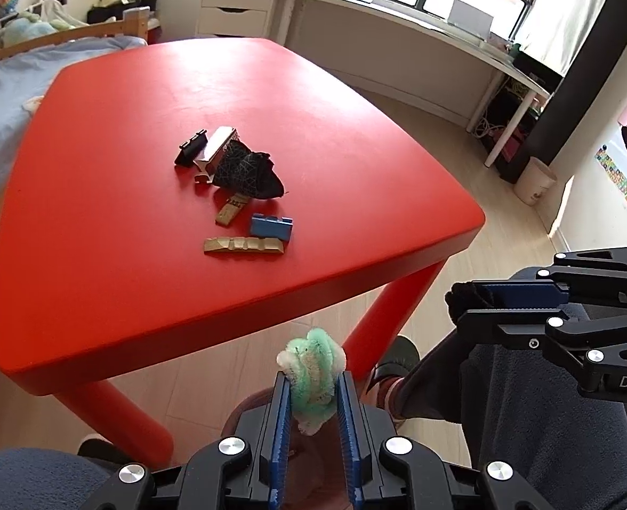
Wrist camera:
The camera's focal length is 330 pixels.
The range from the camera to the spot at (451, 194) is 369 millimeters.
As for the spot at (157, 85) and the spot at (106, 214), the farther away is the spot at (157, 85).
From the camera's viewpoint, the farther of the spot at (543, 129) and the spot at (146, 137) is the spot at (543, 129).
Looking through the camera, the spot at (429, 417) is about 413 millimeters away.
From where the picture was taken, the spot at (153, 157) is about 299 millimeters away.
